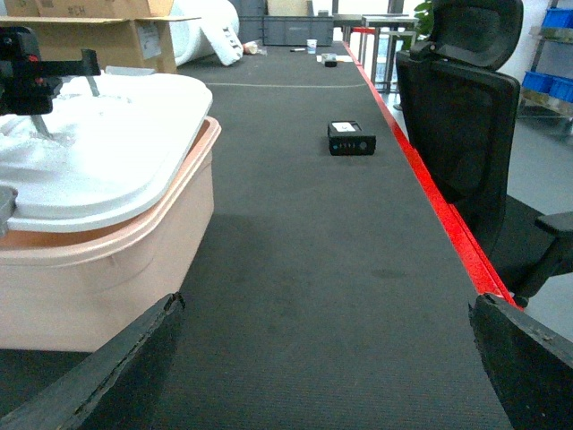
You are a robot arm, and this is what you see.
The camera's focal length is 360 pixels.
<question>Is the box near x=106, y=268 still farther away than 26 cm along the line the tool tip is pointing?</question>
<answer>no</answer>
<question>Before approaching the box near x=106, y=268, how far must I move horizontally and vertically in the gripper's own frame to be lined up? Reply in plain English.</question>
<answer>The in-plane displacement from the gripper axis to the box near x=106, y=268 amounts to 5.7 in to the left and 3.5 in down.</answer>
